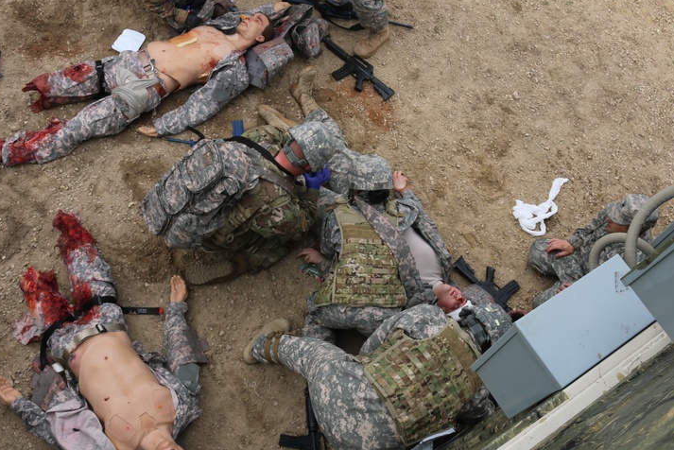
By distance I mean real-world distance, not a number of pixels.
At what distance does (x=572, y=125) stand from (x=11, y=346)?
522 centimetres

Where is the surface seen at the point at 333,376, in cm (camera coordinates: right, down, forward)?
(-3, 93, 389)

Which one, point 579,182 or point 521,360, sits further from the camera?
point 579,182

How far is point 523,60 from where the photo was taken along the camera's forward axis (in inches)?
249

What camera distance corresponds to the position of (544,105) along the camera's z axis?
6115 mm

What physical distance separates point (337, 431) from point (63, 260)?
2562 millimetres

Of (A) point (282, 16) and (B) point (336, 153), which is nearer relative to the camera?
(B) point (336, 153)

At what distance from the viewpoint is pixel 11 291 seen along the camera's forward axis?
470cm

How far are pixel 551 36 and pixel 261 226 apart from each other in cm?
399

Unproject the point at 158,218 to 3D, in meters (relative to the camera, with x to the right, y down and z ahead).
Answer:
(-1.30, -0.05, 4.51)

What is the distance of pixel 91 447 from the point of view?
4015mm

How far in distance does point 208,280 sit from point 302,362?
1.09 metres

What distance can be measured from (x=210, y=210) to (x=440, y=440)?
2176 millimetres

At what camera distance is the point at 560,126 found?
19.8 ft

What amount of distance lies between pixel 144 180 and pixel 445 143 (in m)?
2.73

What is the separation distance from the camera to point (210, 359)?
186 inches

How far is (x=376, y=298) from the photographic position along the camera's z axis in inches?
173

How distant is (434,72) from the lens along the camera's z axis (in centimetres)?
616

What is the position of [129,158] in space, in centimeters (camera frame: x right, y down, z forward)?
(-179, -58, 530)

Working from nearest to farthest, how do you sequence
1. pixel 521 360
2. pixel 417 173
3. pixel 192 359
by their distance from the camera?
1. pixel 521 360
2. pixel 192 359
3. pixel 417 173

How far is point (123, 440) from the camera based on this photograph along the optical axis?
396cm

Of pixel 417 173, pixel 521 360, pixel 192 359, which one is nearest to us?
pixel 521 360

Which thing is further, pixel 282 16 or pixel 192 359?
pixel 282 16
